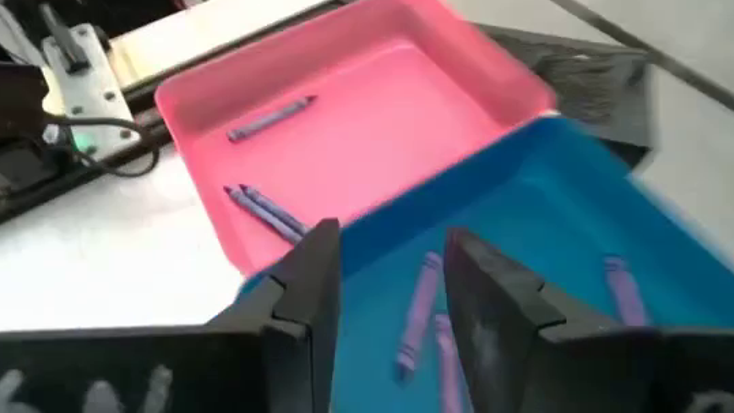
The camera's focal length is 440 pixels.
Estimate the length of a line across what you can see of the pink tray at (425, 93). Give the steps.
Real size ≈ 26.3 cm
Edge pixels: (196, 184), (477, 31)
Size in pixels = √((477 - 196)² + (184 - 31)²) = 320 px
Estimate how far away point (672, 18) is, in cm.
170.9
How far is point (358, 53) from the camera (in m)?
0.430
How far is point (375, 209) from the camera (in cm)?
27.6
